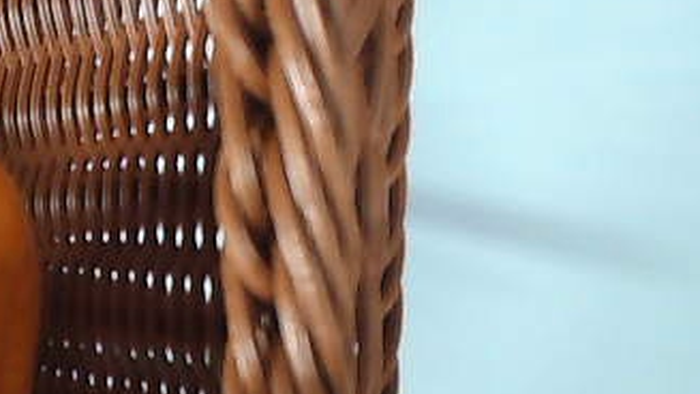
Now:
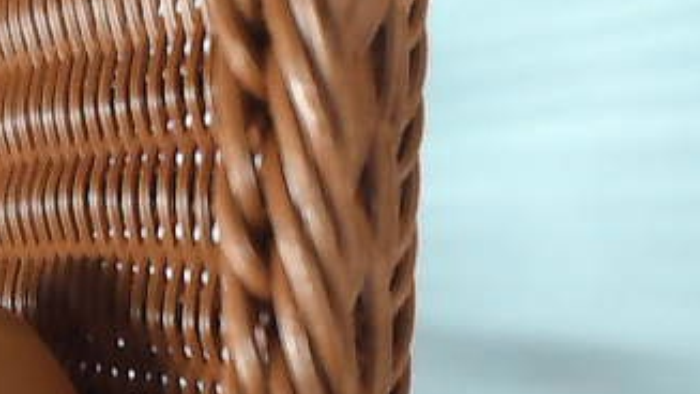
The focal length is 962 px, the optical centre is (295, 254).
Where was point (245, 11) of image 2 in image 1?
moved
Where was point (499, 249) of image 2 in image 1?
out of view
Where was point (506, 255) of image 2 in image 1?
out of view
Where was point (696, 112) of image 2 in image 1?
out of view
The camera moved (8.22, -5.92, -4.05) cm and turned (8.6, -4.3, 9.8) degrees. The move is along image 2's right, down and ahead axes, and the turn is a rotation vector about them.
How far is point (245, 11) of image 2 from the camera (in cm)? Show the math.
Match in image 1: it moved, so can't triangulate
Depth ≈ 10.7 cm
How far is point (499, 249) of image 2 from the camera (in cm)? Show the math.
Match in image 1: out of view, so can't triangulate
Depth ≈ 28.2 cm
